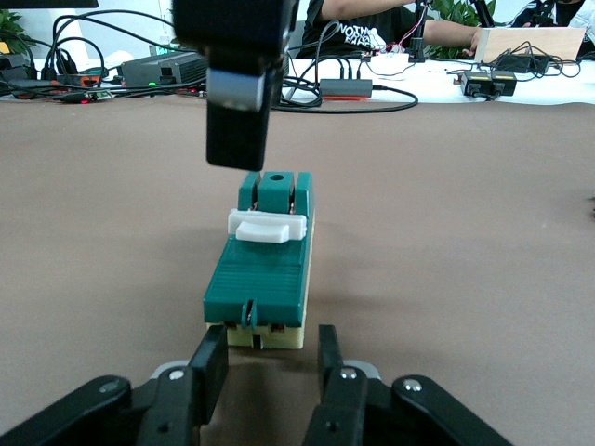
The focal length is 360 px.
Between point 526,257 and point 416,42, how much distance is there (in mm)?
1093

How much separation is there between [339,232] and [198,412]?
6.27 inches

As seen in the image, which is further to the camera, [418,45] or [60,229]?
[418,45]

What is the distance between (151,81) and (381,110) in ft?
1.481

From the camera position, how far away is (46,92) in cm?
65.8

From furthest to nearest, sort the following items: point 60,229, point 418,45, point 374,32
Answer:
point 374,32, point 418,45, point 60,229

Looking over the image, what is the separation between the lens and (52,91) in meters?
0.657

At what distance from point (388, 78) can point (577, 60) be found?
66.1cm

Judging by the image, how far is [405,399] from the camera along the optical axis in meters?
0.104

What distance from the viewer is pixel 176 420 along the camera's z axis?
0.088m

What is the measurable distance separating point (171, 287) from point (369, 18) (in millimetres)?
1697

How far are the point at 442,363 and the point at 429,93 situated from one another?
663 mm

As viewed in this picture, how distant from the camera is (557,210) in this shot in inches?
10.99

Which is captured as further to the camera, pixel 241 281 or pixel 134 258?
pixel 134 258

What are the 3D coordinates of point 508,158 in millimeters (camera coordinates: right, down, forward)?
(219, -73, 377)

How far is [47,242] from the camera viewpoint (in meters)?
0.250

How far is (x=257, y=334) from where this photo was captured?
16.2 centimetres

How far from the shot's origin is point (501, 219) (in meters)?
0.269

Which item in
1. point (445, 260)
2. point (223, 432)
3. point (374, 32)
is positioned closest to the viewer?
point (223, 432)

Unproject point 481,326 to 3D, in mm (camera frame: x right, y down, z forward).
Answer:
(90, 50, 179)

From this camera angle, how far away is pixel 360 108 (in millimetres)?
566

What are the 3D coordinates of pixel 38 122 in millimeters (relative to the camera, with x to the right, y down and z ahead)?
(-383, -154, 524)

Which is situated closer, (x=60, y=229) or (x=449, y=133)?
(x=60, y=229)
